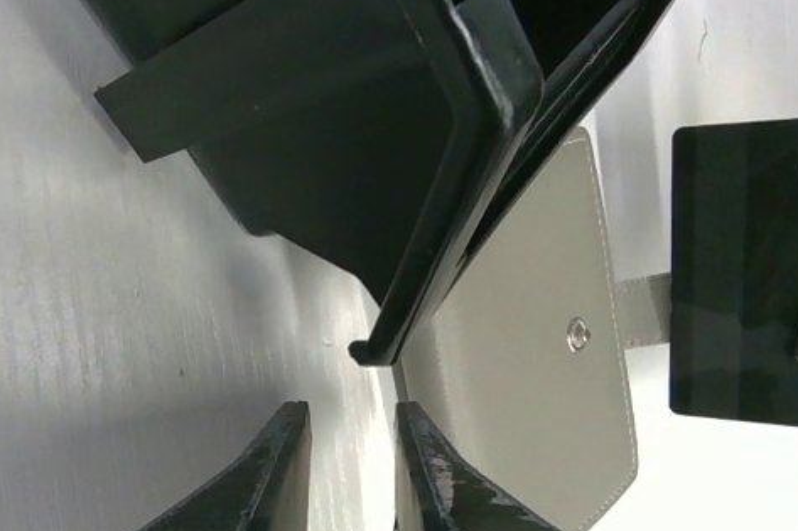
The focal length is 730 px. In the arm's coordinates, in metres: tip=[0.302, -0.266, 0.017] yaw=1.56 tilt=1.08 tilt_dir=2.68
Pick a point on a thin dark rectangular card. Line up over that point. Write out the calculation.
Thin dark rectangular card: at (788, 187)
Going straight down, the gripper lands at: (322, 413)
Offset right in the picture ~ 0.109 m
Offset up in the picture ~ 0.055 m
Picture right, in the arm's axes = (cos(yaw), sin(yaw)) = (cos(1.56), sin(1.56)) = (0.011, 1.000)
Picture up, in the arm's axes = (-sin(yaw), cos(yaw)) = (-1.000, 0.011)
Move = offset right * picture right + offset up * picture up = 0.109 * (0.011, 1.000) + 0.055 * (-1.000, 0.011) = (-0.054, 0.110) m
Target = tip + move = (0.302, -0.266) + (-0.054, 0.110) = (0.248, -0.156) m
Length of the move = sqrt((-0.054)**2 + 0.110**2) = 0.123 m
Lined up to begin with (within 0.02 m)? 0.123 >= 0.02, so no
